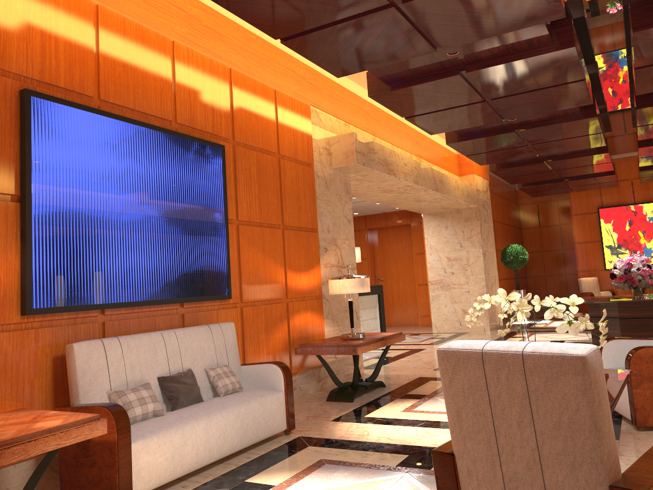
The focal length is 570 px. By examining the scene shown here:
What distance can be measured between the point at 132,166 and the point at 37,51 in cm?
101

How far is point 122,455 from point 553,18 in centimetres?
455

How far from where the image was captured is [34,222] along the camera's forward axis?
3.60m

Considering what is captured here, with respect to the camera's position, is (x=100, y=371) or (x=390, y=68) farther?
(x=390, y=68)

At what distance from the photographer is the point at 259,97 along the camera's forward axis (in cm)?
610

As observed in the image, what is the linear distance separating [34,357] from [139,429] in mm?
817

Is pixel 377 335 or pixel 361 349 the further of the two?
pixel 377 335

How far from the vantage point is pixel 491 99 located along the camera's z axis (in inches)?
269

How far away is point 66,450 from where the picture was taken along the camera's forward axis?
132 inches

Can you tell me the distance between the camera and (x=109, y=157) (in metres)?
4.18

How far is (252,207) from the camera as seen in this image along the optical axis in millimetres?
5758

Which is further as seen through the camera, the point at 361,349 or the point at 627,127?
the point at 627,127

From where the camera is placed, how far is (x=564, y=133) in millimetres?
8652

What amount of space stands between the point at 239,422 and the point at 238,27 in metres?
3.97

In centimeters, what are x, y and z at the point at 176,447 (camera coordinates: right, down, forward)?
(-93, 140, 351)

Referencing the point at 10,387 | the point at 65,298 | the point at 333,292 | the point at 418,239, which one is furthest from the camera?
the point at 418,239

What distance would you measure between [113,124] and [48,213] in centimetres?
90

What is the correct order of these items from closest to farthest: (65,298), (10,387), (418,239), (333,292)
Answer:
1. (10,387)
2. (65,298)
3. (333,292)
4. (418,239)

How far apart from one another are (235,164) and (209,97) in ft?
2.26

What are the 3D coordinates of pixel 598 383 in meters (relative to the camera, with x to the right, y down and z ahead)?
(0.79, 0.47, 1.64)

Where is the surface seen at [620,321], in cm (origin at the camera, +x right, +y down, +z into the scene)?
(400, 135, 769)

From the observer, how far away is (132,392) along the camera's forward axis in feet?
12.0

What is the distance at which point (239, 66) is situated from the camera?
5.88 m
